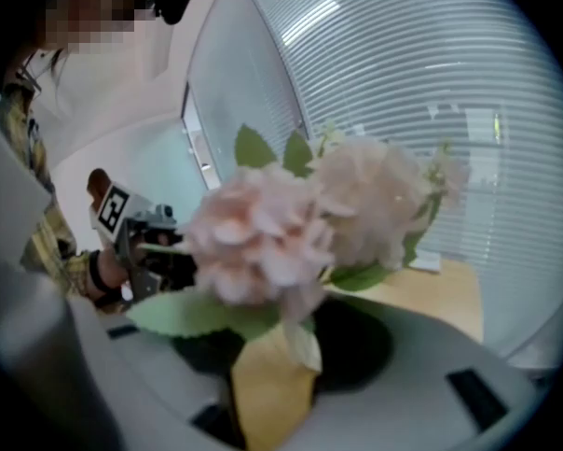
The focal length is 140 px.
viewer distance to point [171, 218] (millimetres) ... 186
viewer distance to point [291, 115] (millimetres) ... 469
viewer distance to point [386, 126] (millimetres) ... 281
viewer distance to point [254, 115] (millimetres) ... 608
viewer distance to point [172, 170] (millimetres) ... 1707
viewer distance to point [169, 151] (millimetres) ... 1630
